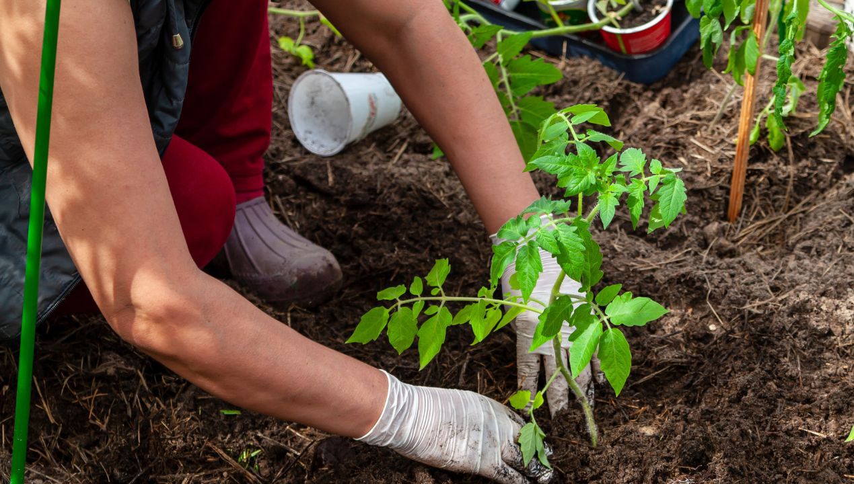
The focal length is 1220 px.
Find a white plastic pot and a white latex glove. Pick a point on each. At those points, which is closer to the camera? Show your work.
White plastic pot: at (339, 108), depth ≈ 149.4 cm
White latex glove: at (546, 350), depth ≈ 113.3 cm
Depths: 113.3 < 149.4
Answer: white latex glove
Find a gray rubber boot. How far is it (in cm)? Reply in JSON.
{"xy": [278, 259], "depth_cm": 131.5}
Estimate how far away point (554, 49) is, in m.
1.61
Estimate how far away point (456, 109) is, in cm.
114.2
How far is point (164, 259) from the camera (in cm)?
93.4
